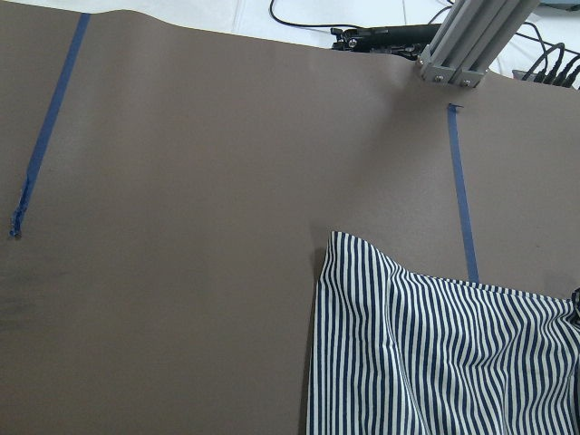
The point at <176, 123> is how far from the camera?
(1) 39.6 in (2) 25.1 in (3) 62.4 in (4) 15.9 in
4
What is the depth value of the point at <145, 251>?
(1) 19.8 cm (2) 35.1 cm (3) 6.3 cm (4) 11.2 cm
2
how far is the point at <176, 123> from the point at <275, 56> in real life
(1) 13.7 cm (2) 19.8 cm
1
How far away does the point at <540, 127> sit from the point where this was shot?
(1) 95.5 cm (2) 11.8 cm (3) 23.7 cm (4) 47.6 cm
4
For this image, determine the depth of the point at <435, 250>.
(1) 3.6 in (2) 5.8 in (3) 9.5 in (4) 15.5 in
4
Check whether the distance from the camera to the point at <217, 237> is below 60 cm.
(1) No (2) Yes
2
